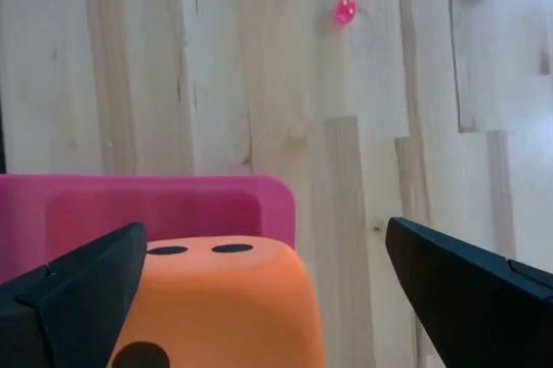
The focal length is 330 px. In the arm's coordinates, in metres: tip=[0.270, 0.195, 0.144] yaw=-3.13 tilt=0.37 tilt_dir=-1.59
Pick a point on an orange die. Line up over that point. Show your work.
Orange die: pixel (215, 297)
Going straight down, the gripper lands at: (253, 206)
Gap right in the picture: about -0.019 m
Gap up in the picture: about -0.018 m
Picture right, in the arm's axes = (cos(yaw), sin(yaw)) = (cos(-3.13), sin(-3.13)) = (-1.000, -0.012)
Picture up, in the arm's axes = (-sin(yaw), cos(yaw)) = (0.012, -1.000)
Move = gap right * picture right + gap up * picture up = -0.019 * (-1.000, -0.012) + (-0.018) * (0.012, -1.000) = (0.019, 0.018) m
New position = tip + move = (0.270, 0.195) + (0.019, 0.018) = (0.289, 0.213) m
Distance to move = sqrt(0.019^2 + 0.018^2) = 0.026 m
Lined up already (within 0.02 m)? 0.026 >= 0.02, so no
